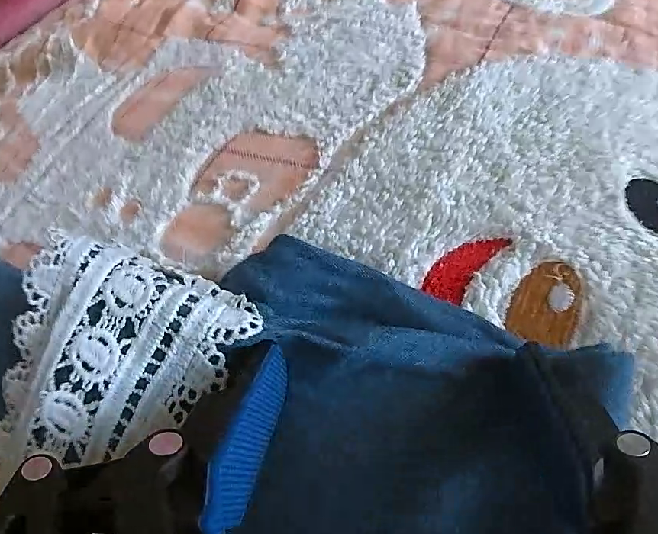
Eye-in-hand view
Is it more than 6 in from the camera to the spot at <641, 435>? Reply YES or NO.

NO

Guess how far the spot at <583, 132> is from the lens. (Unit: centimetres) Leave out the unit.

16.1

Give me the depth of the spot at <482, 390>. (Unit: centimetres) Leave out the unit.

10.5

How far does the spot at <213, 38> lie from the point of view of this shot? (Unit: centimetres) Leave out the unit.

25.0

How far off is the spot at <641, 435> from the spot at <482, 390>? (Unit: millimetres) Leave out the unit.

41

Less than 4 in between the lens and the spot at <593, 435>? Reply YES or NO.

YES

